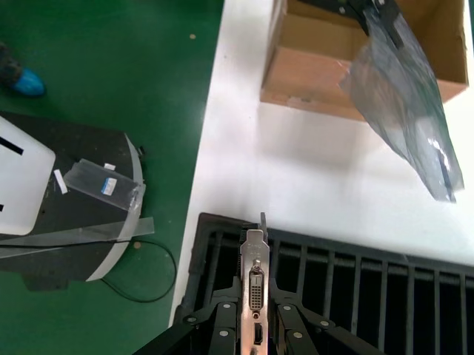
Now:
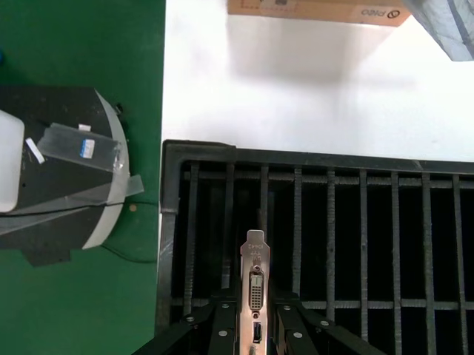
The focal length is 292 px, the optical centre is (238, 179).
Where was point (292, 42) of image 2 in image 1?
[311, 131]
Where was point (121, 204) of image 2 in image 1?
[127, 241]
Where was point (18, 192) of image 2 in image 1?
[37, 218]
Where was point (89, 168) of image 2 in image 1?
[106, 205]
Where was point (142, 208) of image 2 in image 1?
[146, 248]
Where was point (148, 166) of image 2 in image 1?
[158, 208]
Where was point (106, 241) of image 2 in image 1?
[106, 275]
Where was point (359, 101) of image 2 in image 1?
[362, 188]
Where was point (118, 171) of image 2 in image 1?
[133, 210]
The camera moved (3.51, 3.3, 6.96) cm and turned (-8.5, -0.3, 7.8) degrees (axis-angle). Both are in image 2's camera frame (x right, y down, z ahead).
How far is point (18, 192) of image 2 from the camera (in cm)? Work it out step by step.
Same point in image 1: (37, 218)
Lens distortion: small
Corrected for the turn = (37, 218) rotated by (8.5, 0.3, -7.8) degrees = (46, 201)
Shift in x = 46 − 18 = 28 px
Pixels from centre = 46 − 238 = -192 px
Depth = (focal length × move right − pixels from centre × move ahead) ÷ shift = (292 × 3.51 − (-192) × 6.96) ÷ 28 = (1024.92 − (-1336.32)) ÷ 28 = 2361.24 ÷ 28 = 84.3 cm
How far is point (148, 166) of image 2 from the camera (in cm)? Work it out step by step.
Same point in image 1: (158, 208)
Lens distortion: small
Corrected for the turn = (158, 208) rotated by (8.5, 0.3, -7.8) degrees = (162, 175)
Shift in x = 162 − 148 = 14 px
Pixels from centre = 162 − 238 = -76 px
Depth = (focal length × move right − pixels from centre × move ahead) ÷ shift = (292 × 3.51 − (-76) × 6.96) ÷ 14 = (1024.92 − (-528.96)) ÷ 14 = 1553.88 ÷ 14 = 111.0 cm
